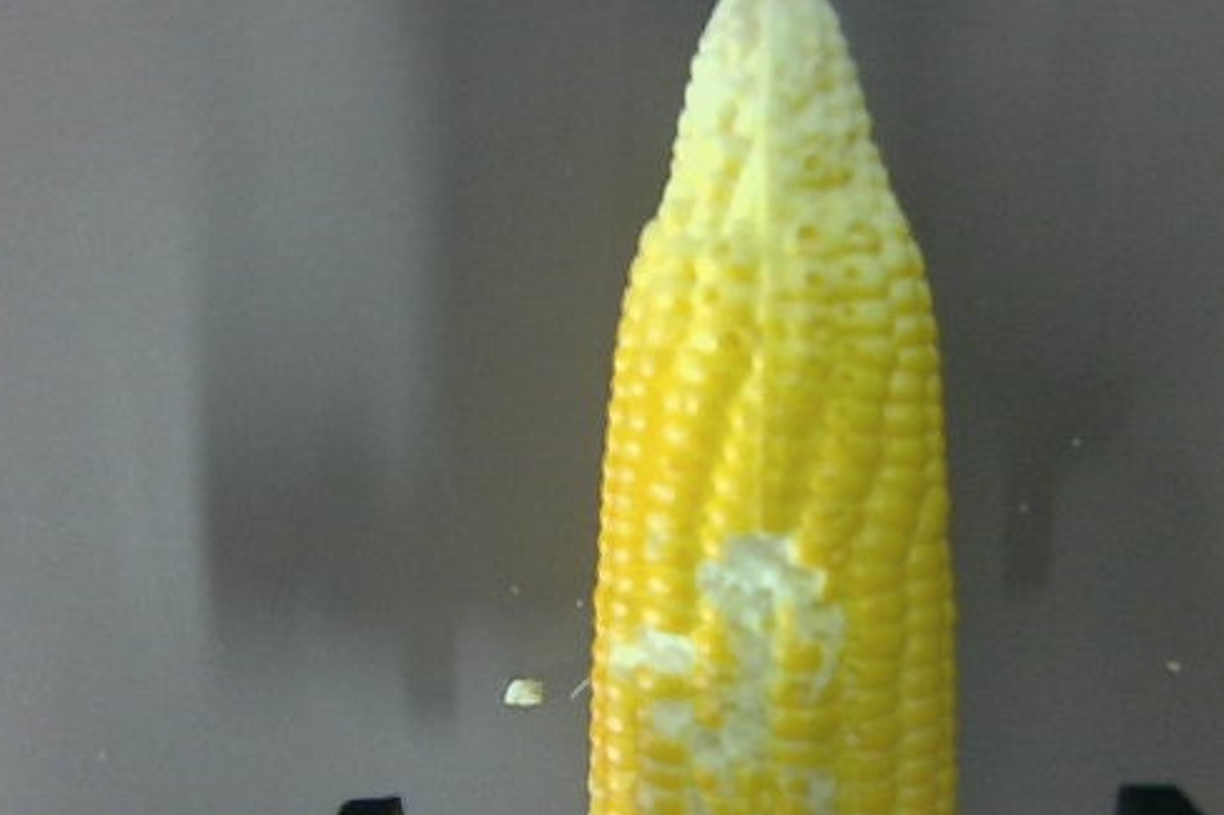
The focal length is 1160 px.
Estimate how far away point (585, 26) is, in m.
0.169
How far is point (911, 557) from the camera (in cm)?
14.3
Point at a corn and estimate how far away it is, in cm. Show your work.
Pixel: (773, 615)
Opposite edges: (603, 480), (944, 480)
Size in pixels = 944 - 603 = 341 px
True size ≈ 4.3 cm
Distance = focal length · true size / size in pixels = 1160 · 4.3 / 341 = 14.6 cm
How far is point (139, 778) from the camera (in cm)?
18.4
